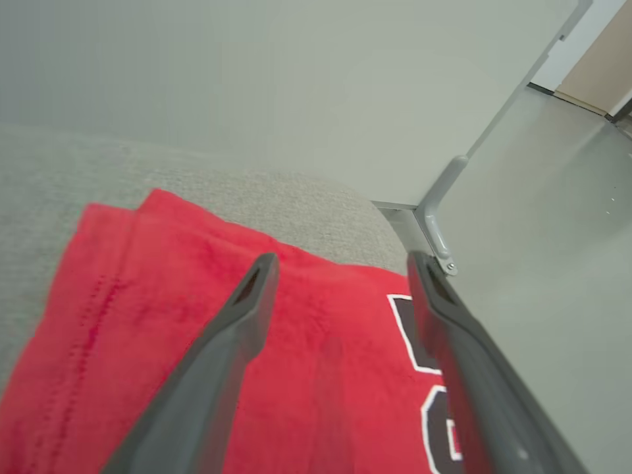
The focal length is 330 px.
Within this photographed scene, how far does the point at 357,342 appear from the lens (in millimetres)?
140

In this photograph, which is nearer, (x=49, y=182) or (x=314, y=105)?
(x=49, y=182)

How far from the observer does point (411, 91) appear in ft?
1.84

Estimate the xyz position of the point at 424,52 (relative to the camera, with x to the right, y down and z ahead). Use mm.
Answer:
(175, -297, 512)

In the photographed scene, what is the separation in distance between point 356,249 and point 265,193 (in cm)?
7.5

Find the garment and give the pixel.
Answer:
(316, 342)

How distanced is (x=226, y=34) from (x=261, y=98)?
0.341 feet

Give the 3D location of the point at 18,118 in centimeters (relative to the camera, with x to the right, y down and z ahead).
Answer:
(-43.7, -17.3, 47.6)

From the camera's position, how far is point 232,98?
0.52 metres

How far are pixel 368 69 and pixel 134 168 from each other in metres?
0.43

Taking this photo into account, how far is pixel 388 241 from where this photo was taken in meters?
0.26

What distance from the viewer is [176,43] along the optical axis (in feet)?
1.45

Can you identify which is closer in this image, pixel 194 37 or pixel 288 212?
pixel 288 212

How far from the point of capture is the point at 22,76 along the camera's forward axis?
0.43 meters

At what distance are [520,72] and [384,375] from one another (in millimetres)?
655

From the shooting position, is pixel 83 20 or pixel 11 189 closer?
pixel 11 189

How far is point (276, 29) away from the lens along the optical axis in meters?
0.45

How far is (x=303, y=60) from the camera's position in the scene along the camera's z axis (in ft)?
1.61
